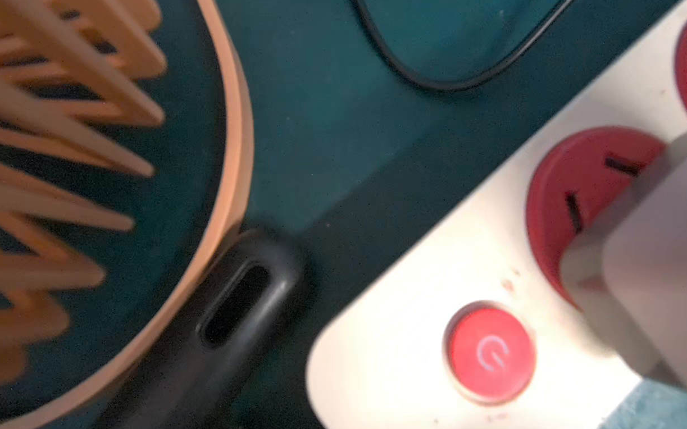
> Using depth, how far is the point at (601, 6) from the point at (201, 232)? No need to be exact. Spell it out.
thirteen centimetres
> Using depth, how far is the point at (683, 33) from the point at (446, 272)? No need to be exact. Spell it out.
seven centimetres
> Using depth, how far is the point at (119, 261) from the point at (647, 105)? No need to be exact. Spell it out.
thirteen centimetres
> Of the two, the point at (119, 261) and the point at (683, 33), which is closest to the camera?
the point at (683, 33)
